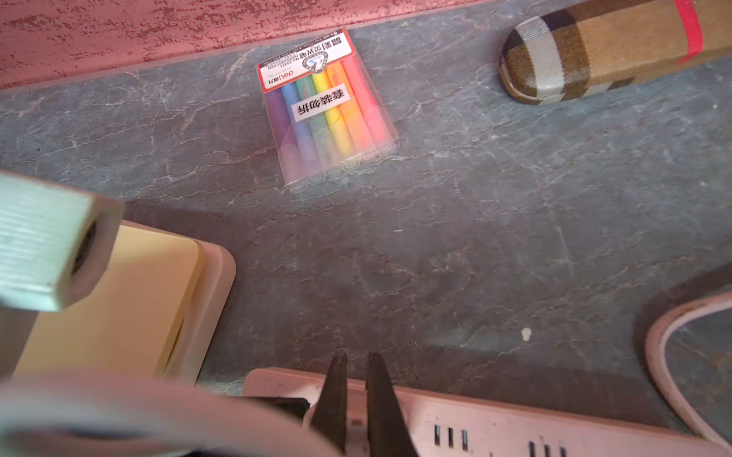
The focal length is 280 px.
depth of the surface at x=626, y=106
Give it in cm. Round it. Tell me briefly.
The distance between the lens and the surface at x=626, y=106 is 22 cm.
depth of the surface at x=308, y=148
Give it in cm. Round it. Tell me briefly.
The distance between the lens and the surface at x=308, y=148 is 22 cm.
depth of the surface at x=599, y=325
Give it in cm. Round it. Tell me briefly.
The distance between the lens and the surface at x=599, y=325 is 17 cm.
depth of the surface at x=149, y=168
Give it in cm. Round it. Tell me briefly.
The distance between the lens and the surface at x=149, y=168 is 26 cm.
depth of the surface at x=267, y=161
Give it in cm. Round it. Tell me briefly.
The distance between the lens and the surface at x=267, y=161 is 24 cm.
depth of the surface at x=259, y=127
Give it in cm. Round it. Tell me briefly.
The distance between the lens and the surface at x=259, y=127 is 25 cm.
